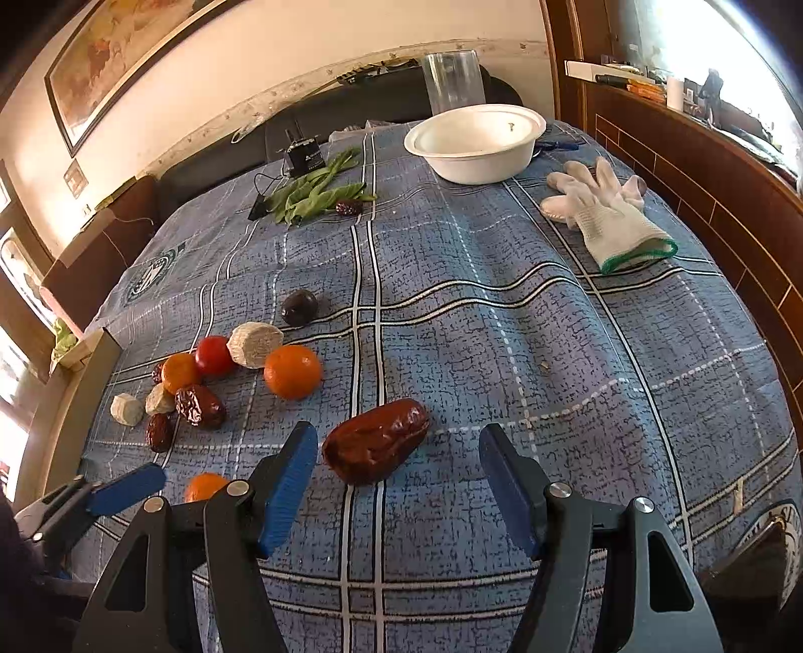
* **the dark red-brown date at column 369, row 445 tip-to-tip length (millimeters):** 47
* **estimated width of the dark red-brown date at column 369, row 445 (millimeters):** 27
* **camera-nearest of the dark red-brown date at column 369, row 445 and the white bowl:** dark red-brown date
